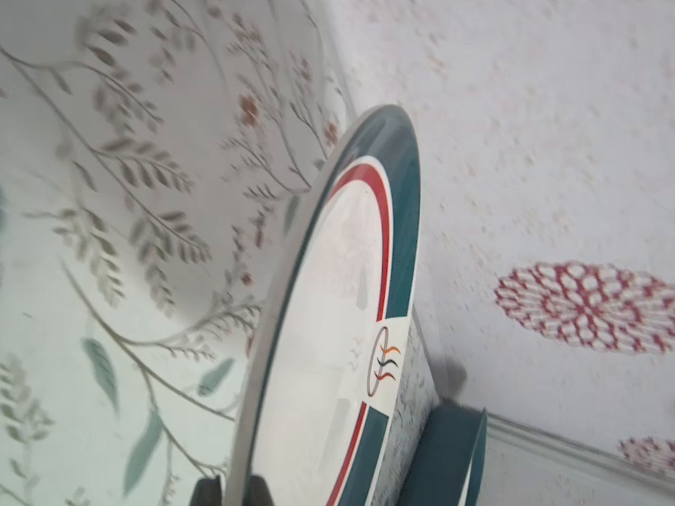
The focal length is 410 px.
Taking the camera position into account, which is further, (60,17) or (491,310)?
(491,310)

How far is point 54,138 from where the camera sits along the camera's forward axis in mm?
118

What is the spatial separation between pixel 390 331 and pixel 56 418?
6.20 inches

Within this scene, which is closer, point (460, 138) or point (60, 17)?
point (60, 17)

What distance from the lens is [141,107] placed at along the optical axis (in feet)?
0.489

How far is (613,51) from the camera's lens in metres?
0.291

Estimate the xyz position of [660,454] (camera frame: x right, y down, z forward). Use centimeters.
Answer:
(46.4, 28.5, 75.2)

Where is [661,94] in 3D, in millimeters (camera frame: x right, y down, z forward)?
(184, -87, 306)

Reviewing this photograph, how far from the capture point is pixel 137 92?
14.6 centimetres

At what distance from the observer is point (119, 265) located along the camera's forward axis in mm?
148

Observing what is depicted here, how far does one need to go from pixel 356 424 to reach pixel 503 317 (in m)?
0.439

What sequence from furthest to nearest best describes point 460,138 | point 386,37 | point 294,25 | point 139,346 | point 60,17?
point 460,138 → point 386,37 → point 294,25 → point 139,346 → point 60,17

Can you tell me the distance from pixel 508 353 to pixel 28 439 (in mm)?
649

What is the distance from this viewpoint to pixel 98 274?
14.0 centimetres

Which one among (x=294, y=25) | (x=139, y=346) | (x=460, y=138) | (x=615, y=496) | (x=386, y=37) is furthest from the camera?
(x=615, y=496)

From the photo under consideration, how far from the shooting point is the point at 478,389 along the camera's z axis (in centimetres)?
83.1

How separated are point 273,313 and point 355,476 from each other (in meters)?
0.140

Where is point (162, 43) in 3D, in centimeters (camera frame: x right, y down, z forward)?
(-7.1, -8.0, 15.5)

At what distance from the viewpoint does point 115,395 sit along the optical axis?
0.504 ft

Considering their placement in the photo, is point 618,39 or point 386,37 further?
point 386,37

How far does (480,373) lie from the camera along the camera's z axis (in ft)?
2.511

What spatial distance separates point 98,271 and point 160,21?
0.318ft

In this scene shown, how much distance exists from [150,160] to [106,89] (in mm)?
31
